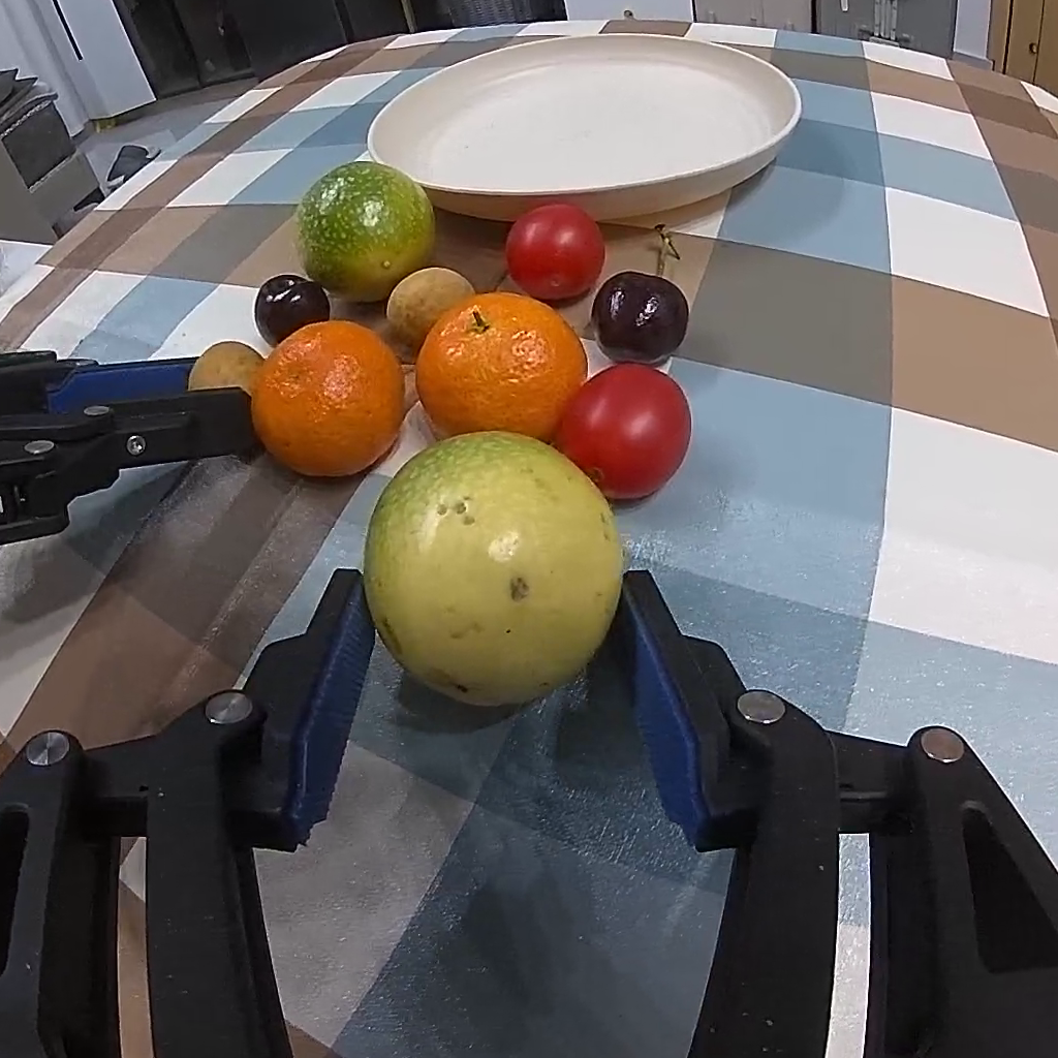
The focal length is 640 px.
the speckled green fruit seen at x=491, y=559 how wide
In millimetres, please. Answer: 44 mm.
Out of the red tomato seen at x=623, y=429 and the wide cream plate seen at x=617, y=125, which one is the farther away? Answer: The wide cream plate.
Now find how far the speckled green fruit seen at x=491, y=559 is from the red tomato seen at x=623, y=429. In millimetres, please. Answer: 51 mm.
